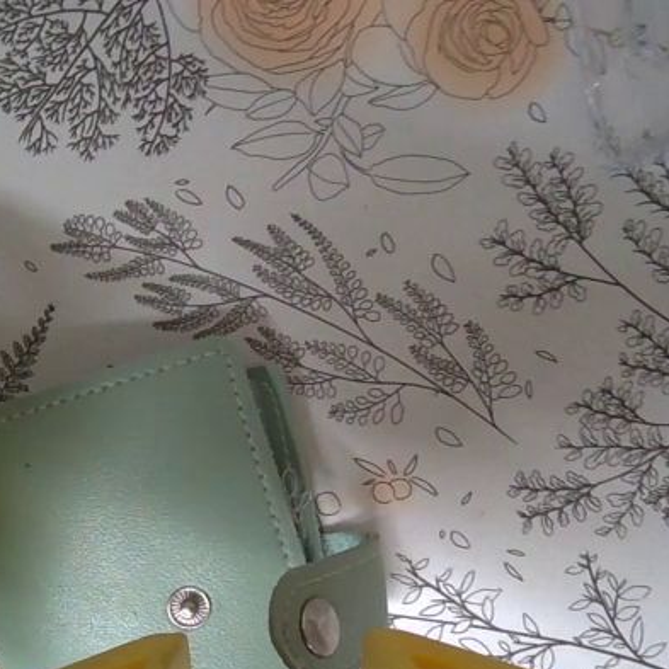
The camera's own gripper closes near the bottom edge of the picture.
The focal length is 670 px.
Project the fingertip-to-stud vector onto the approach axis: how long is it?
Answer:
approximately 1.5 in
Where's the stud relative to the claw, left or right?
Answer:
left
